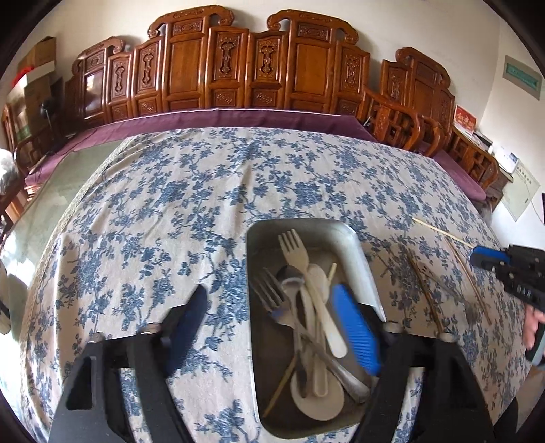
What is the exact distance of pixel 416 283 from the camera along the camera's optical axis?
0.24 meters

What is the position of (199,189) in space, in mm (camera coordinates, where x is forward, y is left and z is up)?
(329, 121, 70)

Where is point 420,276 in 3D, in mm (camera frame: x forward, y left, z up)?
(251, -221, -67)

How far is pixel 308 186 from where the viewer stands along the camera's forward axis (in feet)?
1.18

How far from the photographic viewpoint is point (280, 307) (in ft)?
0.62

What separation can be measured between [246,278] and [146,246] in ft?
0.54

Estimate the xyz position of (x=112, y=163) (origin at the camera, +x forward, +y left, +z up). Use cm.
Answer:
(37.5, 38.4, 16.4)

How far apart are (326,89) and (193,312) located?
4.071 feet

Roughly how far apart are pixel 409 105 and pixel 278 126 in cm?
96.1

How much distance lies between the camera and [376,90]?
963 millimetres

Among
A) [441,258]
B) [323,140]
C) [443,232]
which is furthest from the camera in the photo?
[323,140]

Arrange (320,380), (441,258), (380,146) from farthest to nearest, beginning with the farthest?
1. (380,146)
2. (441,258)
3. (320,380)

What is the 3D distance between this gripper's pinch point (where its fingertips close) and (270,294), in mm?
63

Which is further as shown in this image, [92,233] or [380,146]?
[380,146]

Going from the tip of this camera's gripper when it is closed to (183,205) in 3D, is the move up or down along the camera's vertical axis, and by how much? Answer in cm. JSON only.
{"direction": "up", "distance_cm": 7.6}

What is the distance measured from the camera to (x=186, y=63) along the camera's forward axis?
80.4 cm

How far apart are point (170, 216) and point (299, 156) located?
0.29 meters

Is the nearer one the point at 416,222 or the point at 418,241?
the point at 418,241

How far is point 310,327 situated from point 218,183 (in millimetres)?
270

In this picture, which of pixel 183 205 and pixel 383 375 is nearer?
pixel 383 375

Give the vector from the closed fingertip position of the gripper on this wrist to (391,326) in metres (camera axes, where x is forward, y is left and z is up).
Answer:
(-0.056, -0.052, -0.007)

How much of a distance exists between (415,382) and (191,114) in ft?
3.95

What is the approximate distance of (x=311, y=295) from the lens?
7.95 inches

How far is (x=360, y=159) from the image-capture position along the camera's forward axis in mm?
458

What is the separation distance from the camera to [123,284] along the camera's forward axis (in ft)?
0.68

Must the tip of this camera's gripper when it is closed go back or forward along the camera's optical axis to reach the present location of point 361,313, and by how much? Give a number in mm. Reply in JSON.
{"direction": "back", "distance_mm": 41}

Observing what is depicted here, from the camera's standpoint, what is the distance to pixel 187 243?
25.5 centimetres
